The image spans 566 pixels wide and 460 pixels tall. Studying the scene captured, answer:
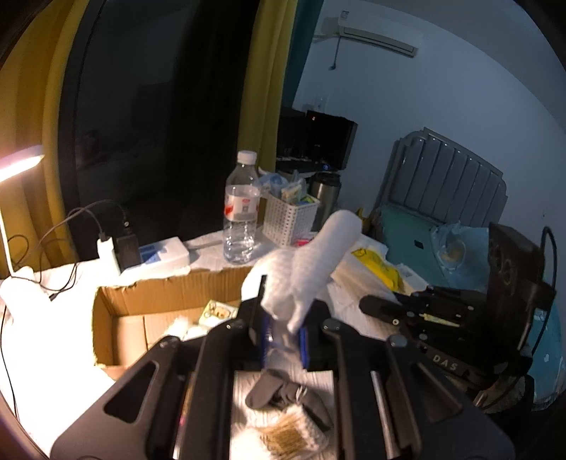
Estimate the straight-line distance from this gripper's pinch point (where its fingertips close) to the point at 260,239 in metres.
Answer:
0.416

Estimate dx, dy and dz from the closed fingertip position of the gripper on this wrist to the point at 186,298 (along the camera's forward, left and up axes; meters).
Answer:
(0.174, 0.148, -0.075)

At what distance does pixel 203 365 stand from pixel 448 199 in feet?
8.030

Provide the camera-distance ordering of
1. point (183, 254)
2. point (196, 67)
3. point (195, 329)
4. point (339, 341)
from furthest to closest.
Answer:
point (196, 67), point (183, 254), point (195, 329), point (339, 341)

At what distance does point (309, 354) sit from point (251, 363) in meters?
0.022

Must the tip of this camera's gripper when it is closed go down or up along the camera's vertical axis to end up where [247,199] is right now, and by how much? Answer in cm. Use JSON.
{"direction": "up", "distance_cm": 8.6}

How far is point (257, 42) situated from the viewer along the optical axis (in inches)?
26.89

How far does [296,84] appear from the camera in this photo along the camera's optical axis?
138.8 cm

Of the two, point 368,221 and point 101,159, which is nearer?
point 101,159

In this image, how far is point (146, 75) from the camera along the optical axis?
499 millimetres

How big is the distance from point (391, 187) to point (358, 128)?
66.4 centimetres

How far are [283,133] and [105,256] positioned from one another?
154.0 cm

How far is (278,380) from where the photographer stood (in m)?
0.216

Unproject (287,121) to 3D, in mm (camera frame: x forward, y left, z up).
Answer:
(1532, -52, 824)

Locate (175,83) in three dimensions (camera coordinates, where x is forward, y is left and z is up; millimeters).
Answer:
(611, 398, 545)

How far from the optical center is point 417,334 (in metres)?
0.123

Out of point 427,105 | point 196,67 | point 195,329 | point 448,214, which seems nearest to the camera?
point 195,329

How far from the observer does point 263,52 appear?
717 millimetres

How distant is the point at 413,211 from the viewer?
75.68 inches

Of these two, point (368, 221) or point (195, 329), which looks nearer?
point (195, 329)

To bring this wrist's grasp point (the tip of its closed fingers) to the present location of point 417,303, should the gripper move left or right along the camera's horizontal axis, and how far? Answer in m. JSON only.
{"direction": "right", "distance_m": 0.124}

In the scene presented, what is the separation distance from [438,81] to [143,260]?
8.370 feet

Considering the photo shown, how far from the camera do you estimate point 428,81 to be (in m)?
1.377

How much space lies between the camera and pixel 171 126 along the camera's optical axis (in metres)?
0.692

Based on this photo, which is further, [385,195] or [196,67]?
[385,195]

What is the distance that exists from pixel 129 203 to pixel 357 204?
6.690 ft

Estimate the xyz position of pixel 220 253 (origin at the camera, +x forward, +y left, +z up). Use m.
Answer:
(0.467, 0.134, -0.055)
